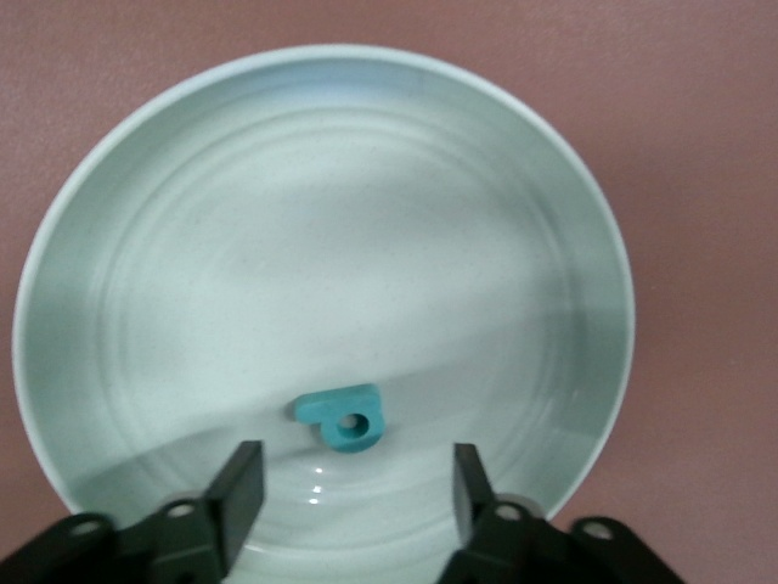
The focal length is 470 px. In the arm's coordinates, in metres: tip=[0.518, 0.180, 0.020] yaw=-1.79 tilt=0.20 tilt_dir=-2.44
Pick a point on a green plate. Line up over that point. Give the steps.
Green plate: pixel (147, 245)
Going straight down, the gripper lands at: (357, 445)
Offset right in the picture ≈ -0.063 m
Offset up in the picture ≈ 0.078 m
Picture right, in the arm's axes = (cos(yaw), sin(yaw)) = (cos(-1.79), sin(-1.79)) = (-0.217, -0.976)
Picture up, in the arm's axes = (-sin(yaw), cos(yaw)) = (0.976, -0.217)
Move = offset right × picture right + offset up × picture up = -0.063 × (-0.217, -0.976) + 0.078 × (0.976, -0.217) = (0.090, 0.045) m
Target = tip + move = (0.518, 0.180) + (0.090, 0.045) = (0.608, 0.225) m
Distance to move = √(0.090² + 0.045²) = 0.101 m
Lined up before the move (within 0.02 m)? 0.101 ≥ 0.02, so no
